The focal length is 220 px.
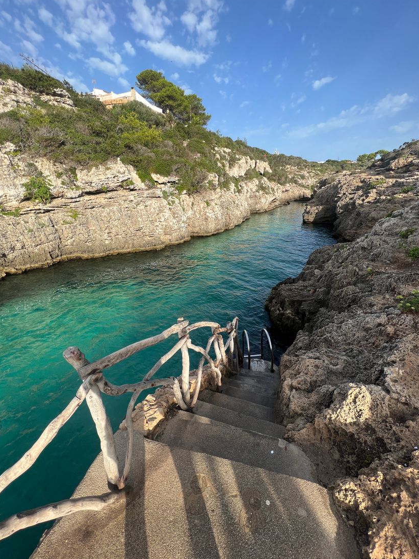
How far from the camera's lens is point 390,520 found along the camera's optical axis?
7.93 ft

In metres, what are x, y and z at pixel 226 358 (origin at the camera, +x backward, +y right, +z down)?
(-7.12, 0.55, 2.56)

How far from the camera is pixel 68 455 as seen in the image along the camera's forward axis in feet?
19.0

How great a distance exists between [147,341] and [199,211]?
27467 millimetres

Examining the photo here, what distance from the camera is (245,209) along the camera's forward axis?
130ft

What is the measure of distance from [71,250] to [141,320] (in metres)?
14.0

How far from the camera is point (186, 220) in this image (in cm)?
2757

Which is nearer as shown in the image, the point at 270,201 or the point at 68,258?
the point at 68,258

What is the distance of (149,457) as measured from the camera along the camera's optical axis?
134 inches

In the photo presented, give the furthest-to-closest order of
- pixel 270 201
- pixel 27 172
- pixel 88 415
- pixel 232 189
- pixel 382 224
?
pixel 270 201 > pixel 232 189 > pixel 27 172 > pixel 382 224 > pixel 88 415

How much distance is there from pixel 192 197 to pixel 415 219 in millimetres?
23149

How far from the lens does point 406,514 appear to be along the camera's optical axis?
2406 millimetres

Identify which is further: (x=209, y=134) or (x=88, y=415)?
(x=209, y=134)

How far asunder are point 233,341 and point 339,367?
3.56m

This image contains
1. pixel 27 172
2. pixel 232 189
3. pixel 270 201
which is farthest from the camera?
pixel 270 201

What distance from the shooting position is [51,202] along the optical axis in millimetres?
20287

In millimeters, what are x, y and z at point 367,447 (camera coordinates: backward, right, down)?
(-3374, 2422, 2577)

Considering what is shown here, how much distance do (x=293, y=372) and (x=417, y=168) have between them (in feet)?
129

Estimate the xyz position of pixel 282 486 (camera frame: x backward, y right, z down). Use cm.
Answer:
(-289, 95, 272)

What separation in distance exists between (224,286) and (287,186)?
62.5m

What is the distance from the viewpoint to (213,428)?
4135 millimetres

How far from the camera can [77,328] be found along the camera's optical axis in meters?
11.2

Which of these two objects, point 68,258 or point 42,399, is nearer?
point 42,399
